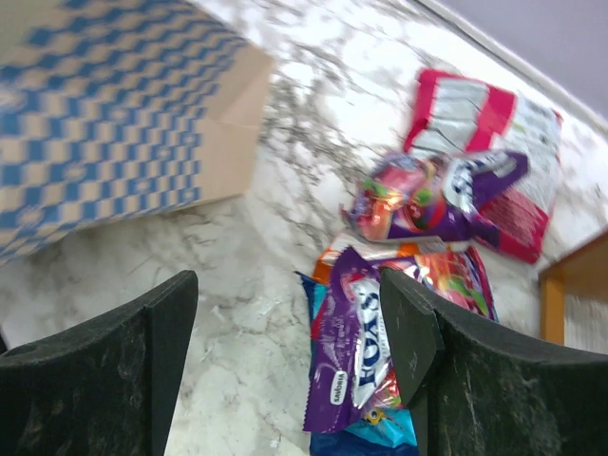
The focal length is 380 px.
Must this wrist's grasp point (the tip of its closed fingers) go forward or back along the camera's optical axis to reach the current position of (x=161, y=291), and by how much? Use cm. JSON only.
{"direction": "back", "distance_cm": 3.2}

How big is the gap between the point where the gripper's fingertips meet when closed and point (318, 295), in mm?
183

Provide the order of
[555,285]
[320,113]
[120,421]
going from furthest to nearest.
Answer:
[320,113] → [555,285] → [120,421]

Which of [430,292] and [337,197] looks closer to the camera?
[430,292]

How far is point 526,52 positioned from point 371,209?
428 mm

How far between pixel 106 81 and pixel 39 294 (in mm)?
262

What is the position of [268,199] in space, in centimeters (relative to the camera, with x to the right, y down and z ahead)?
(-4.3, -3.6, 43.3)

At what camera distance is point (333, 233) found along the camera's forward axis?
0.41 metres

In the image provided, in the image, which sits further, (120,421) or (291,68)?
(291,68)

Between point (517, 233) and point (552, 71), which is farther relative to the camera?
point (552, 71)

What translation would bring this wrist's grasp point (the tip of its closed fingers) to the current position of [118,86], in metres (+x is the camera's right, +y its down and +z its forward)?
(-0.113, -0.109, 0.087)

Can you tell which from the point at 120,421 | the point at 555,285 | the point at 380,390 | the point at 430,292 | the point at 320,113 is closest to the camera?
the point at 120,421

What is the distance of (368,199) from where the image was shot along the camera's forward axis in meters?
0.33

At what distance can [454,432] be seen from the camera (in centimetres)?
8.0

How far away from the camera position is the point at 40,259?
0.39 m

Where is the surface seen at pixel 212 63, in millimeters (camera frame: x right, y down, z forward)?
(-71, -126, 281)

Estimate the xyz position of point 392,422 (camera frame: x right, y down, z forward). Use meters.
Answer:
(0.064, 0.142, 0.275)

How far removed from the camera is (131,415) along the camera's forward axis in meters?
0.09

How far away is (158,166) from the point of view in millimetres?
288

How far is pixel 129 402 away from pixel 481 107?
468mm

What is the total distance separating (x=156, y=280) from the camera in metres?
0.39

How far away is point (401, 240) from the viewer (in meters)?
0.31

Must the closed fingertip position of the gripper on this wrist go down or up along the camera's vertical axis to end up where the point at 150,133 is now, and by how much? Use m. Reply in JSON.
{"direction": "up", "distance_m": 0.089}

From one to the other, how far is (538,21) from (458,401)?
2.027 ft

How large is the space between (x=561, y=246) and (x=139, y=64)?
44.8 cm

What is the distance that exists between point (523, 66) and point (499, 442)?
2.064ft

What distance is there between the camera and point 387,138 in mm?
478
